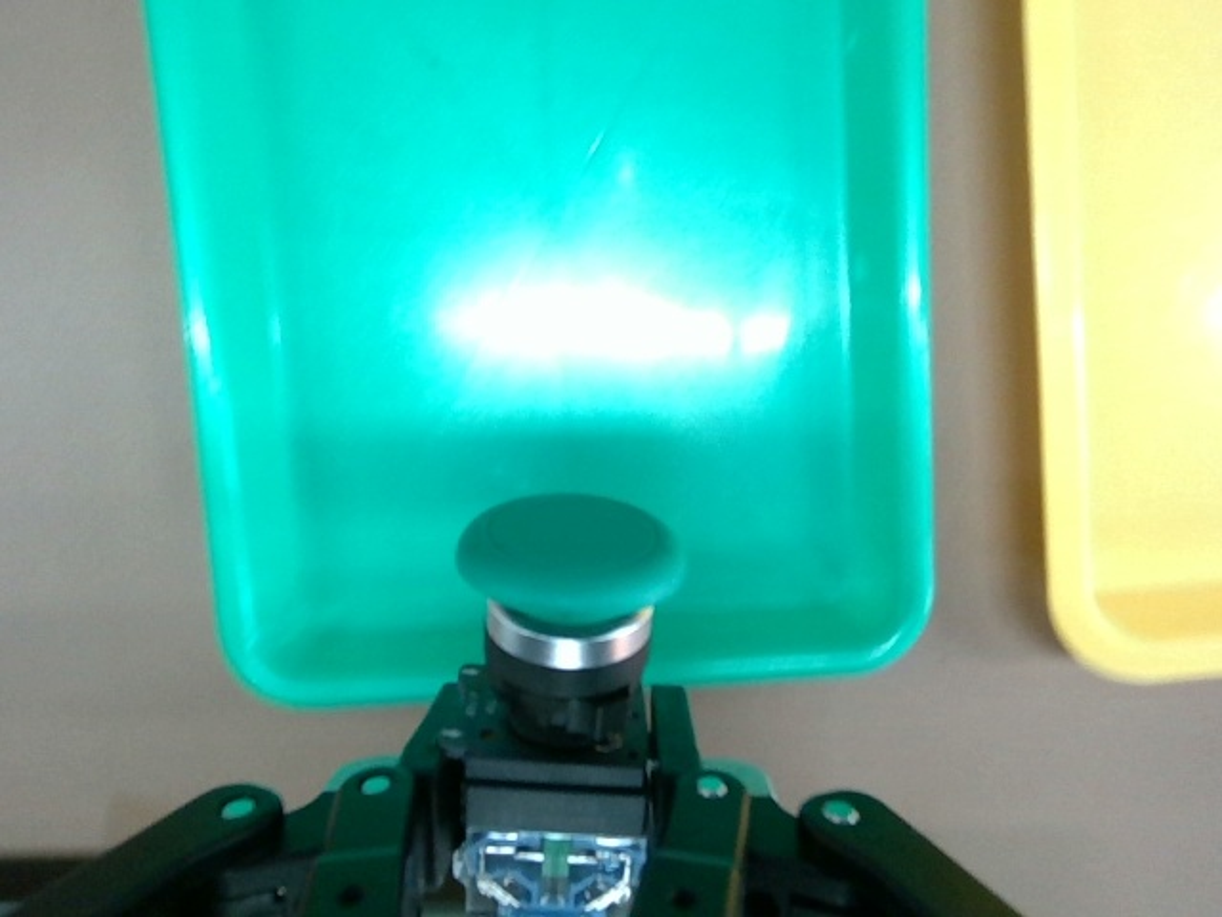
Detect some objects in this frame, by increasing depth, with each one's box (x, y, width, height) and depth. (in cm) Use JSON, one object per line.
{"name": "yellow plastic tray", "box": [1025, 0, 197, 682], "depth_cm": 26.4}
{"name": "green plastic tray", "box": [147, 0, 785, 705], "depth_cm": 27.0}

